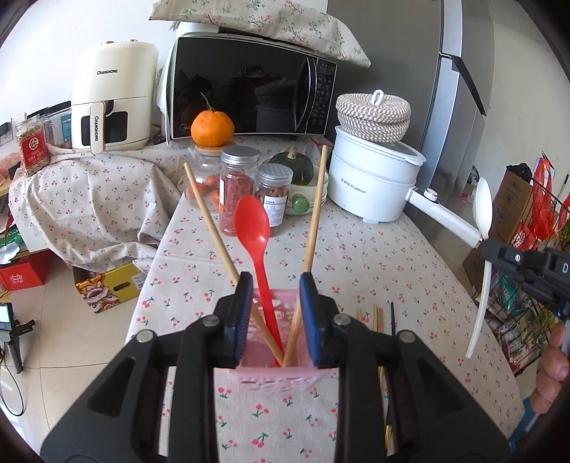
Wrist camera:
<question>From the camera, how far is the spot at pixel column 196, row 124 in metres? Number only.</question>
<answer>0.351</answer>
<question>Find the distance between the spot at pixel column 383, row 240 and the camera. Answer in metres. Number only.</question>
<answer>0.433</answer>
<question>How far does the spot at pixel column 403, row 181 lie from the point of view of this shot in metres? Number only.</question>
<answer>0.403</answer>
